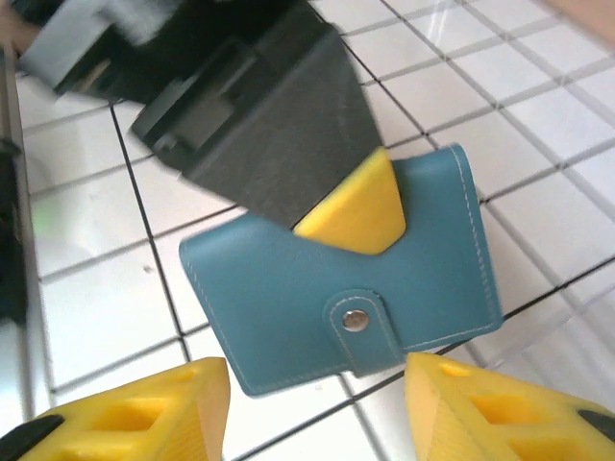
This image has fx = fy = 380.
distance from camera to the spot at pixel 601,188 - 0.370m
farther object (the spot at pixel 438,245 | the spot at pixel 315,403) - the spot at pixel 315,403
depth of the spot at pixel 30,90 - 0.456m
